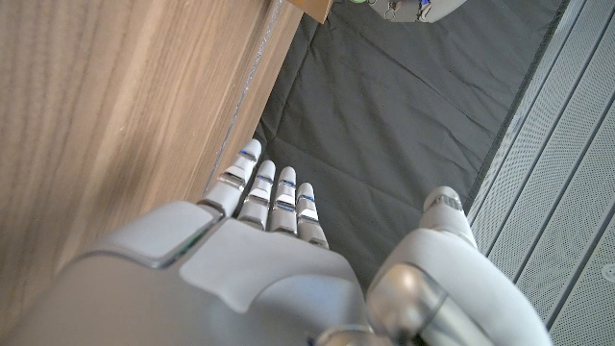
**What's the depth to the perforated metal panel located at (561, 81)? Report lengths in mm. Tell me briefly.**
It's roughly 1404 mm from the lens.

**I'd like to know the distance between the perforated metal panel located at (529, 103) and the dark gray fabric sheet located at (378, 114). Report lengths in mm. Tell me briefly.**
Just about 1573 mm.

